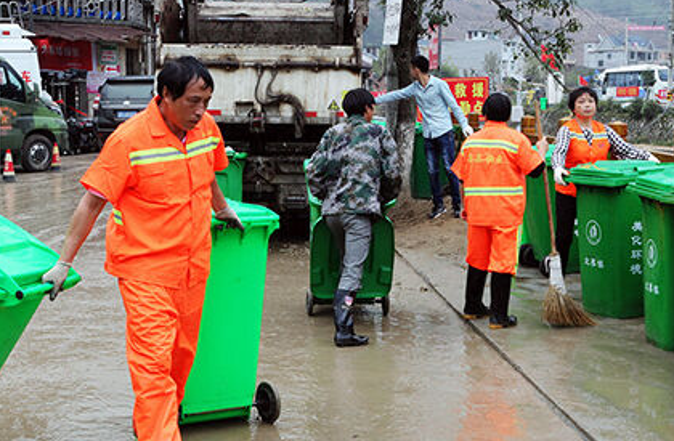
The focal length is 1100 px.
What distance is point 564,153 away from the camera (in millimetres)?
8629

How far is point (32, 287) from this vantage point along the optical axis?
4.30 m

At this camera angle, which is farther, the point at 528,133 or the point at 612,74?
the point at 612,74

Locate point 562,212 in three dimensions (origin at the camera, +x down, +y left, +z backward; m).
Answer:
(-0.07, -1.87, -9.13)

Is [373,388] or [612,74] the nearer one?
[373,388]

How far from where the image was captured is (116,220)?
447 centimetres

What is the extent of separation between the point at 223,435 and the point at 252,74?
6876 mm

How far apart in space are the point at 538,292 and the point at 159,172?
549 centimetres

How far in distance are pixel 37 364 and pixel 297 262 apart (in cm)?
463

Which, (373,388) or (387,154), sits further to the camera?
(387,154)

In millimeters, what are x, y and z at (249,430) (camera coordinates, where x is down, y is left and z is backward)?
(1037, 432, -5401)

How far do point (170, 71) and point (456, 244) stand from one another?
765 cm

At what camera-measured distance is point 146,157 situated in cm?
438

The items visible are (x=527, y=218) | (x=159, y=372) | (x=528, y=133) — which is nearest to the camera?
(x=159, y=372)

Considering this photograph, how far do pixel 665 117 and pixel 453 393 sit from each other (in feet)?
117

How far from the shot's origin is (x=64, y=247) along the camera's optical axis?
441 centimetres

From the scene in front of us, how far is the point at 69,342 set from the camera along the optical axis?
7326 millimetres

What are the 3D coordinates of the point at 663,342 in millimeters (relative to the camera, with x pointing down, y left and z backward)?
(772, -2067, -6961)

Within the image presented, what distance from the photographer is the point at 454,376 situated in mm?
6489

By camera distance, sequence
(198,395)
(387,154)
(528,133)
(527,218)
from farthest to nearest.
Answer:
(528,133), (527,218), (387,154), (198,395)

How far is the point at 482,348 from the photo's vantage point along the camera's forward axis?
23.7 feet

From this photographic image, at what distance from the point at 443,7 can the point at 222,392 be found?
11.7 meters

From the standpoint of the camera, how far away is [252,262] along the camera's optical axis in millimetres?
5266
